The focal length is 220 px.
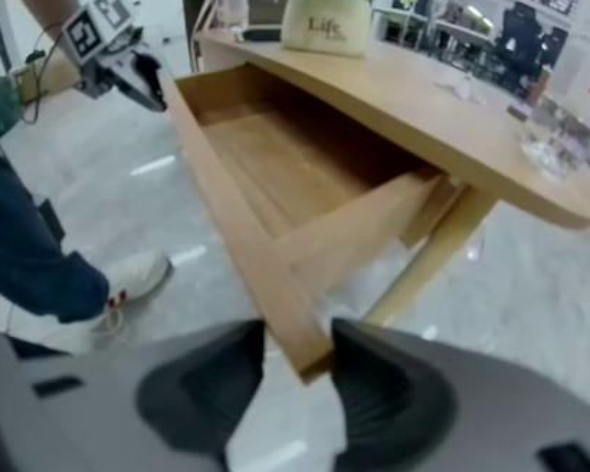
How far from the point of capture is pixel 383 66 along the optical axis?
0.222 meters

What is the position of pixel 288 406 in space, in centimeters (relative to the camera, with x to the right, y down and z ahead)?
(-1.4, 35.1, 38.7)

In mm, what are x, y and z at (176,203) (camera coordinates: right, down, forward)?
(-405, -105, 677)

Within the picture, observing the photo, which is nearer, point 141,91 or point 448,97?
point 448,97

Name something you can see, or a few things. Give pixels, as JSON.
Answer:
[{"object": "open drawer", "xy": [278, 164]}]

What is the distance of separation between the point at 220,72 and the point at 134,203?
61.0 cm

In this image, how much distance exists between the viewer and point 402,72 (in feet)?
0.706

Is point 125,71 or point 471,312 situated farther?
point 471,312

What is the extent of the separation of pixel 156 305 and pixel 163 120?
108.5 cm

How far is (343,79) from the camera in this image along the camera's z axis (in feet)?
0.524

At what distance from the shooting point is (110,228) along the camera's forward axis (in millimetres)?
606

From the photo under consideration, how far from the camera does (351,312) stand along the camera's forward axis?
20.52 inches

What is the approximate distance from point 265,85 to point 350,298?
52.2 centimetres

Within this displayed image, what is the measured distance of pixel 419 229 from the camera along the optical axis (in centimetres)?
20.9

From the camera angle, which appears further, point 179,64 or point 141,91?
point 179,64

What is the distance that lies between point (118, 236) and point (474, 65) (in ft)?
12.441

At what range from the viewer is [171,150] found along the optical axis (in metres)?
0.854

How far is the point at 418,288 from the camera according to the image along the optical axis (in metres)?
0.276
